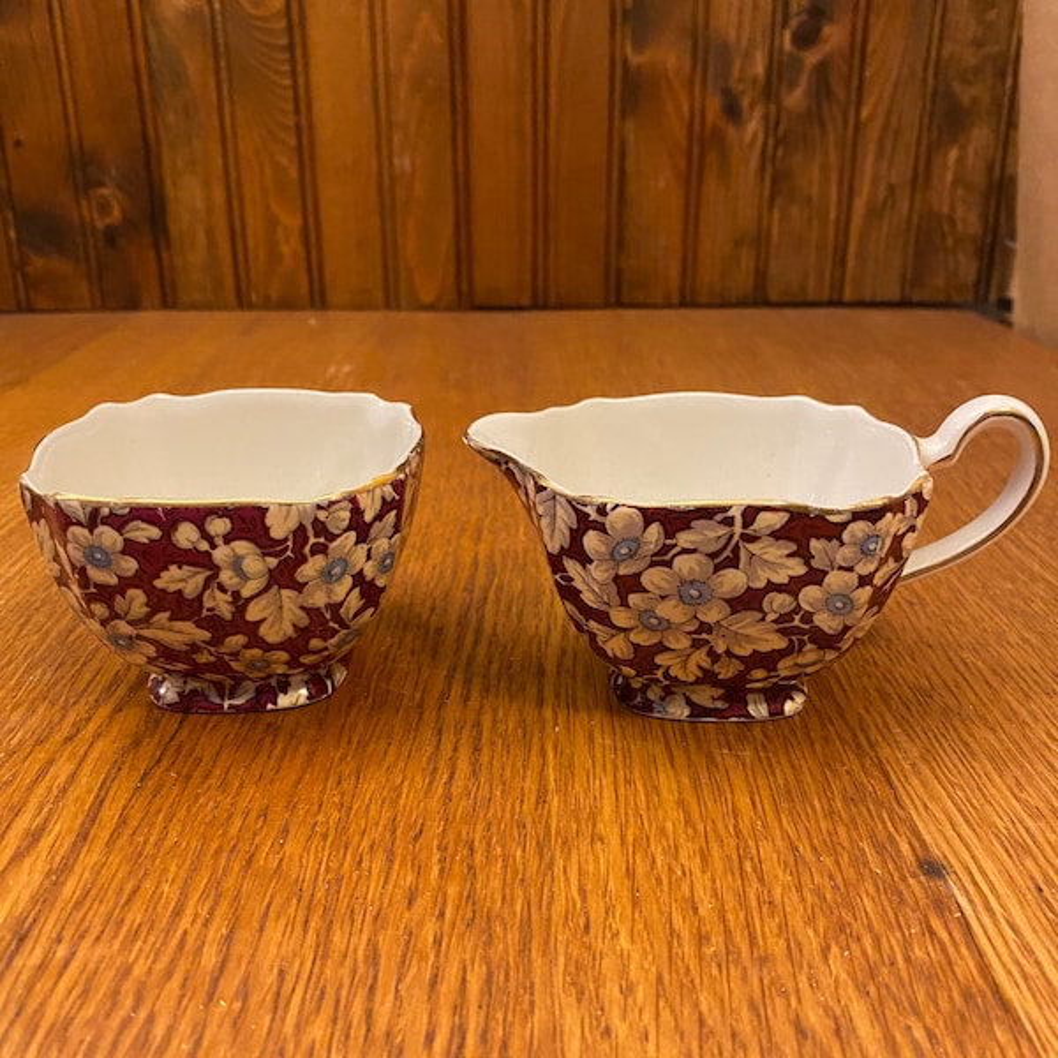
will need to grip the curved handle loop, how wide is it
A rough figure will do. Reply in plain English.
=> Side to side, the width of the curved handle loop is about 3 centimeters.
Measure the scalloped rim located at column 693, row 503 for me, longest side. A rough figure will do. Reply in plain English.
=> Along its longest axis, the scalloped rim located at column 693, row 503 measures 10 centimeters.
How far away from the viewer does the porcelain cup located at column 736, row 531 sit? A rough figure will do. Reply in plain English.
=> The porcelain cup located at column 736, row 531 has a depth from the camera of 38 centimeters.
